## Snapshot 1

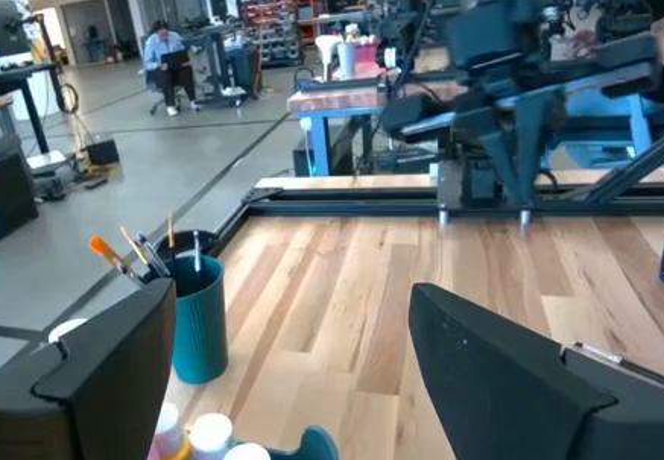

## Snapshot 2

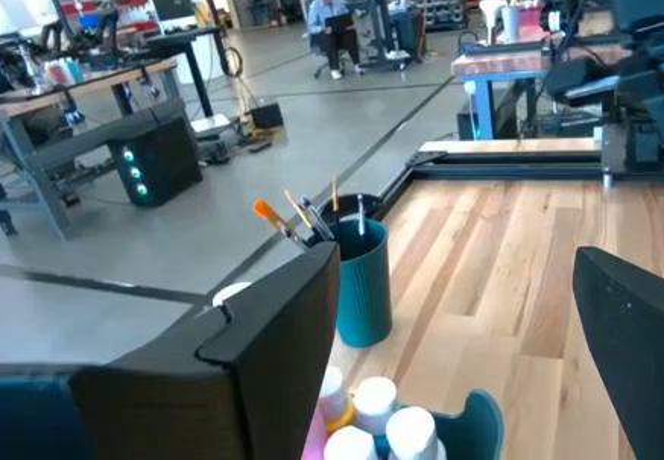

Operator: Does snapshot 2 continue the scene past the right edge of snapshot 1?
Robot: no
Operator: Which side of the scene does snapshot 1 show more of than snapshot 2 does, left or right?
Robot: right
